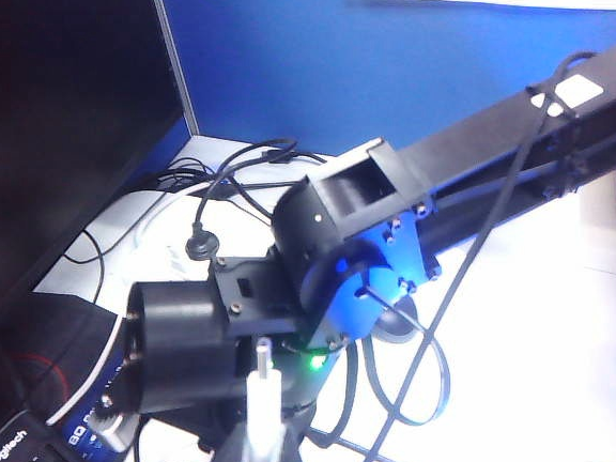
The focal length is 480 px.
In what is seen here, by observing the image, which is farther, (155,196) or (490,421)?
(155,196)

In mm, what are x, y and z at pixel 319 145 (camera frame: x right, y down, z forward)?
(18, -135, 770)

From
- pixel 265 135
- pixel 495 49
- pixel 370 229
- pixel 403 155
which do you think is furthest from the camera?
pixel 265 135

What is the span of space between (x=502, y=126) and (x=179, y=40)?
24.08 inches

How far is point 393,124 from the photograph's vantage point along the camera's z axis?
2.280 ft

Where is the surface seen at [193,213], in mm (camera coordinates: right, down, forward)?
(-145, -22, 615)

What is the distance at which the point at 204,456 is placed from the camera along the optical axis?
1.243 ft

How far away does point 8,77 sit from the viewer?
308 millimetres

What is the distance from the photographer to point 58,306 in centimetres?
51.5

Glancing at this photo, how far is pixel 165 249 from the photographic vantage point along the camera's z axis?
1.795 ft

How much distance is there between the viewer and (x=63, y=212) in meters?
0.385

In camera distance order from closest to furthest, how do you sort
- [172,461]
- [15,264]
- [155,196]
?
[15,264] < [172,461] < [155,196]

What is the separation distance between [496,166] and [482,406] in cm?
29.0

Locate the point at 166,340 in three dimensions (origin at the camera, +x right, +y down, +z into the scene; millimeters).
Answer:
(-62, 48, 211)

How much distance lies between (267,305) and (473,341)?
0.318 meters

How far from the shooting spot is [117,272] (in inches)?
21.82

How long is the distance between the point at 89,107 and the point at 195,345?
25.4 cm

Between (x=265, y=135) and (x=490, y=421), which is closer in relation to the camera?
(x=490, y=421)

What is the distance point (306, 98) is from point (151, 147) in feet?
0.992

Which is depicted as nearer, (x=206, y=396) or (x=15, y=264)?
(x=206, y=396)

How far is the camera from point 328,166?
231 mm

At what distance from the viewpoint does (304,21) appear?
63.2 cm

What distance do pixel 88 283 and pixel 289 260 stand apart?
0.394 m
